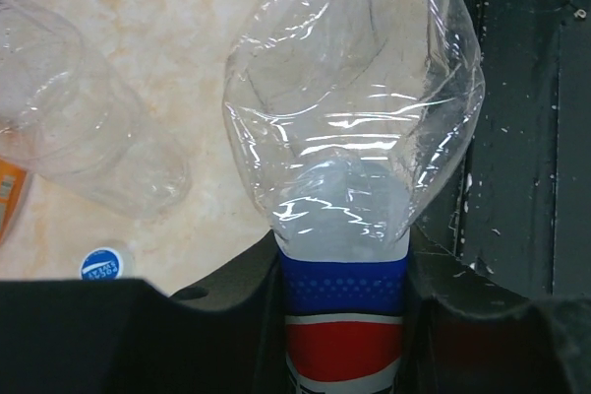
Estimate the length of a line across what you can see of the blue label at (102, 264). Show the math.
True span ~ 2.5 cm
Edge pixels: (82, 264), (120, 264)
Span in pixels = 120 - 82 = 38 px
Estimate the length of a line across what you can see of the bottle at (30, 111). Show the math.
True span ~ 6.3 cm
Edge pixels: (4, 159), (75, 29)
Span in pixels = sqrt((75 - 4)**2 + (159 - 29)**2) = 148 px
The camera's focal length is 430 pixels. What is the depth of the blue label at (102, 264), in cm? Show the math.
Depth = focal length * true span / span in pixels = 430 * 2.5 / 38 = 28.3 cm
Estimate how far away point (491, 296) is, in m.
0.072
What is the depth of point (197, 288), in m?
0.078
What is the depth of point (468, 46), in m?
0.099
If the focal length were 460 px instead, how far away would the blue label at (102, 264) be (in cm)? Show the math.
Depth = focal length * true span / span in pixels = 460 * 2.5 / 38 = 30.3 cm
